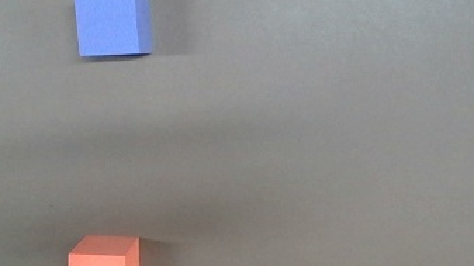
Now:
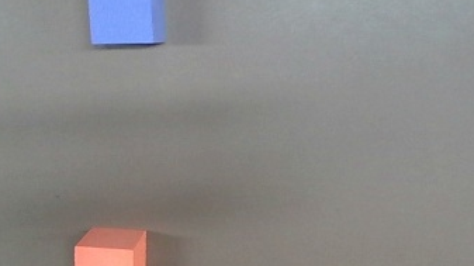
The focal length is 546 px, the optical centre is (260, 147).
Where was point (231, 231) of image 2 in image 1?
[222, 236]
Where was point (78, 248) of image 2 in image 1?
[71, 256]
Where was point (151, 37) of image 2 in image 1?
[137, 48]
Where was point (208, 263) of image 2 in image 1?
out of view
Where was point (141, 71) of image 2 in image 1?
[129, 81]
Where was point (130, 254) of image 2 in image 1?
[122, 260]
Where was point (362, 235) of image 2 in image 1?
[350, 237]
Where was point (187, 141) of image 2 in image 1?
[176, 149]
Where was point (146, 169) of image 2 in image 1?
[138, 177]
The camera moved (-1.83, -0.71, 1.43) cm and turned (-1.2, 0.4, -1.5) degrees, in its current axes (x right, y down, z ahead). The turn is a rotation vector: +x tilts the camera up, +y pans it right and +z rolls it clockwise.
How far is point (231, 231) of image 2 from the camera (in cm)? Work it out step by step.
Same point in image 1: (222, 236)
Lens distortion: small
Without the rotation = (222, 236) rotated by (1.2, -0.4, 1.5) degrees = (216, 223)
Shift in x = 216 − 231 = -15 px
Pixels from centre = 216 − 260 = -44 px
Depth = (focal length × move right − pixels from centre × move ahead) ÷ shift = (546 × (-1.83) − (-44) × 1.43) ÷ (-15) = (-999.18 − (-62.92)) ÷ (-15) = -936.26 ÷ (-15) = 62.4 cm
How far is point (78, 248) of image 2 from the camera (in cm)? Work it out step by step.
Same point in image 1: (71, 256)
Lens distortion: small
Without the rotation = (71, 256) rotated by (1.2, -0.4, 1.5) degrees = (65, 239)
Shift in x = 65 − 78 = -13 px
Pixels from centre = 65 − 260 = -195 px
Depth = (focal length × move right − pixels from centre × move ahead) ÷ shift = (546 × (-1.83) − (-195) × 1.43) ÷ (-13) = (-999.18 − (-278.85)) ÷ (-13) = -720.33 ÷ (-13) = 55.4 cm
